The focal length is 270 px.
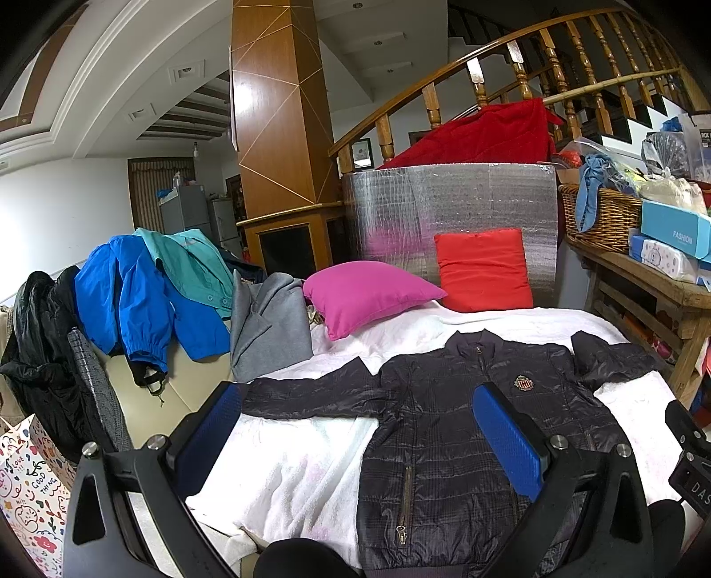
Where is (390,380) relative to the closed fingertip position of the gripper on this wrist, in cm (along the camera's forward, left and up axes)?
(47.3, -8.0, -13.6)

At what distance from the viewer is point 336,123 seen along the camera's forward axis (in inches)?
156.66

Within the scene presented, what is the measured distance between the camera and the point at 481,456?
1.243ft

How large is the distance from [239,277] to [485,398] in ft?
3.064

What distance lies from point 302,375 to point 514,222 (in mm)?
1099

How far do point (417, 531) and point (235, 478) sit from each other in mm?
345

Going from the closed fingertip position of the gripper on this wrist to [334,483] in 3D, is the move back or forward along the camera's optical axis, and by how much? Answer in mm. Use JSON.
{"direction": "forward", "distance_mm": 271}

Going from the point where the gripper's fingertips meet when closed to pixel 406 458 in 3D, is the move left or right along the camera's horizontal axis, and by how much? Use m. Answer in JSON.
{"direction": "right", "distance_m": 0.089}

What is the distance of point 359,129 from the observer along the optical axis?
114.9 cm

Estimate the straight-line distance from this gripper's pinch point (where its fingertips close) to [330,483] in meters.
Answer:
0.387

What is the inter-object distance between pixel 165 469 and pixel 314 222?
115.5cm

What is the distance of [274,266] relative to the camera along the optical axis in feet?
4.222

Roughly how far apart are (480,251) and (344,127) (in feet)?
13.619

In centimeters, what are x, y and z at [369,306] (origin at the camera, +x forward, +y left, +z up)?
(80.2, -4.3, -0.3)

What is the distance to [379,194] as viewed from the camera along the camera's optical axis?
1200 millimetres

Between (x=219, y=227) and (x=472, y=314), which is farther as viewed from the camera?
(x=219, y=227)

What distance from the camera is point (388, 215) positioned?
1.231 m

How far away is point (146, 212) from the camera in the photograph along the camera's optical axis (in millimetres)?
3348

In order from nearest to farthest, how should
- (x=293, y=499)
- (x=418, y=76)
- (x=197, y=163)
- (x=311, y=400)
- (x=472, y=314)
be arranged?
(x=293, y=499) → (x=311, y=400) → (x=472, y=314) → (x=418, y=76) → (x=197, y=163)

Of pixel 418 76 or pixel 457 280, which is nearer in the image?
pixel 457 280

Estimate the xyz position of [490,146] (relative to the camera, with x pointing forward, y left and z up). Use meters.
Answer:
(0.973, -0.612, 0.721)

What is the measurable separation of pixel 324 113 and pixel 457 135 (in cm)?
68.7

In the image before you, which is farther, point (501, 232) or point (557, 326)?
point (501, 232)

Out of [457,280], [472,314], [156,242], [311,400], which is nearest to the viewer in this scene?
[311,400]

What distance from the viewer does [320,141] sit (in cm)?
113.0

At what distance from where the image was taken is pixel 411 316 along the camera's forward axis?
34.90 inches

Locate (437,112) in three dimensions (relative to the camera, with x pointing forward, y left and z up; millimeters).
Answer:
(1033, -399, 931)
